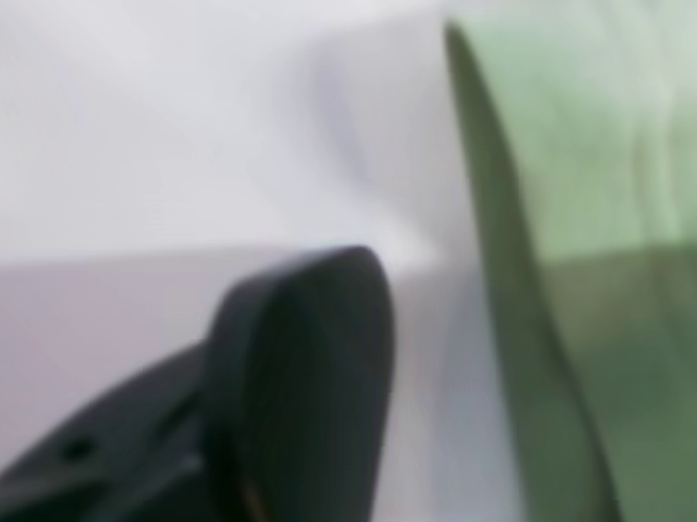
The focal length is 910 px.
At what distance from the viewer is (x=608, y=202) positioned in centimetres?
11.8

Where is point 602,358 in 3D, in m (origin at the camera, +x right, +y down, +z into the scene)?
(0.033, 0.013, 0.120)

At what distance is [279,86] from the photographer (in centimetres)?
12.3

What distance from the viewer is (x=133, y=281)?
0.13 m

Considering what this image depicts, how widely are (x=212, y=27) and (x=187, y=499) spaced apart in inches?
2.55

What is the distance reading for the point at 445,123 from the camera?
120 millimetres

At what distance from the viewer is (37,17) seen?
127mm

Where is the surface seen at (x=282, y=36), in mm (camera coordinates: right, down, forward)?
(-7, -27, 122)

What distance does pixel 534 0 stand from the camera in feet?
0.38

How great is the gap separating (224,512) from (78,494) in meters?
0.01

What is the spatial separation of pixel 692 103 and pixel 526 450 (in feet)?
0.17

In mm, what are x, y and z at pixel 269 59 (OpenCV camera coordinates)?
(-8, -24, 123)

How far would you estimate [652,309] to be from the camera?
0.12 m

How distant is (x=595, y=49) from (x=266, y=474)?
0.07 metres

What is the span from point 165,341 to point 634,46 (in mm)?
71

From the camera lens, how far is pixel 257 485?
81 mm

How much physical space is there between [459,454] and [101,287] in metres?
0.05

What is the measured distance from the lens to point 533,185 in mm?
118
